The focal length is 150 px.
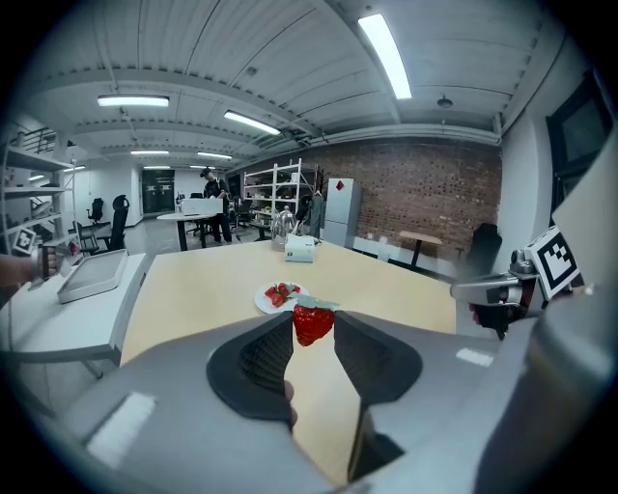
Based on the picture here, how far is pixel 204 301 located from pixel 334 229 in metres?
2.65

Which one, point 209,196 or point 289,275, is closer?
point 289,275

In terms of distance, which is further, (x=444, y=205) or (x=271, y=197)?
(x=271, y=197)

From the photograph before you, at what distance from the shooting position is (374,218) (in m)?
2.86

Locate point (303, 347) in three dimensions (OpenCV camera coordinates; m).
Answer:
(-0.017, 0.208, 0.253)

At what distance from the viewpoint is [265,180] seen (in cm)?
465.6

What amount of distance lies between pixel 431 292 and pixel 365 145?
327.3cm

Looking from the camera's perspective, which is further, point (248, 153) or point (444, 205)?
point (248, 153)

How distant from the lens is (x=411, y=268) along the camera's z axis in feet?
7.00

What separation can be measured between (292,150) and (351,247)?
325.7 cm

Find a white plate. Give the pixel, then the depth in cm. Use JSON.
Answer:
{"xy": [263, 304], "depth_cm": 34.6}

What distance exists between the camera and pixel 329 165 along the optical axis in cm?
329.1

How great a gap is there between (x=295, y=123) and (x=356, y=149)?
1.42 meters

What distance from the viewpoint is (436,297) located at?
0.42m

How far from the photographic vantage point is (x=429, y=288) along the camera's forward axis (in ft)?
1.56

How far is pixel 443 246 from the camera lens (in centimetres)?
210.9

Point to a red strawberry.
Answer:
[313,321]

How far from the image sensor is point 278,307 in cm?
34.8

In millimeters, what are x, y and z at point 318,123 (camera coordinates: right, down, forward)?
(136, -2754, 2773)
